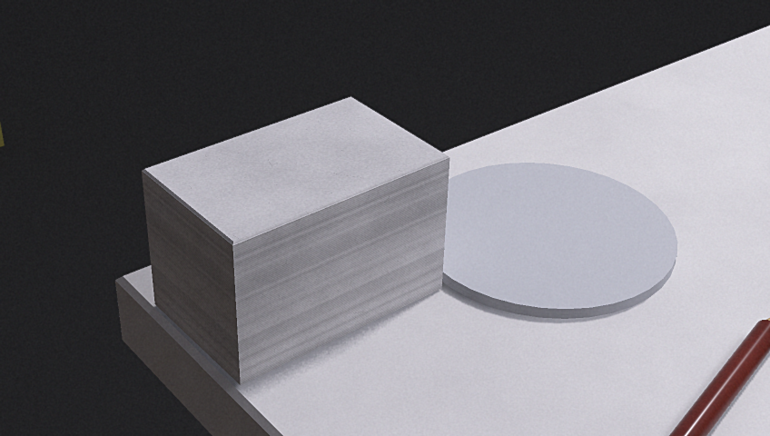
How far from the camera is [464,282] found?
406 millimetres

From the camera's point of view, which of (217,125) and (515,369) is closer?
(515,369)

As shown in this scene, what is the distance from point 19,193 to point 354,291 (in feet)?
5.717

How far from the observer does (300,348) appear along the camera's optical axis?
0.375 meters

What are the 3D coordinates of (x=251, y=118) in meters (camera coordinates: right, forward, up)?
(-0.248, 2.252, 0.184)

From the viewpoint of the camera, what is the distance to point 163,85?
2.353 meters

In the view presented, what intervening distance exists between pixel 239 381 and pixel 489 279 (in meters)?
0.094

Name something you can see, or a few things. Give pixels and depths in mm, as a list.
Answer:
- coaster [554,241]: 428 mm

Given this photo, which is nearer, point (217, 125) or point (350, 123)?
point (350, 123)

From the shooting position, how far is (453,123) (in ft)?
7.401

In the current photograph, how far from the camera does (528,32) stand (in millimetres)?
2602

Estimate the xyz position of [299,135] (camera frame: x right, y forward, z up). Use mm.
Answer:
(-27, 388, 26)

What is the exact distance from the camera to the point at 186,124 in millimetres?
2226

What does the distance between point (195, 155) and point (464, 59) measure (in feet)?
7.022

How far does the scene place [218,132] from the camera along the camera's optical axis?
2.206 metres

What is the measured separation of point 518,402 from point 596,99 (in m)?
0.203

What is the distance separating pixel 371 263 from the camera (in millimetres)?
379

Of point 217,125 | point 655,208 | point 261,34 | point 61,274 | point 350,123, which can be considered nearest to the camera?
point 350,123
